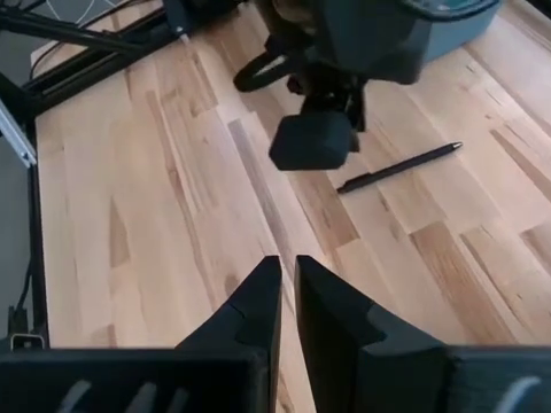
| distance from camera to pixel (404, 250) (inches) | 16 |
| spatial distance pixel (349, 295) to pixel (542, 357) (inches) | 2 |
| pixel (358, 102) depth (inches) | 13 |
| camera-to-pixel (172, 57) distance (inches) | 24 |
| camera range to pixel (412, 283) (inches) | 15 |
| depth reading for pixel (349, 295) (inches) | 3 |
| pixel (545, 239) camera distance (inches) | 15 |
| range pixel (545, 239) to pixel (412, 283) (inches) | 5 |
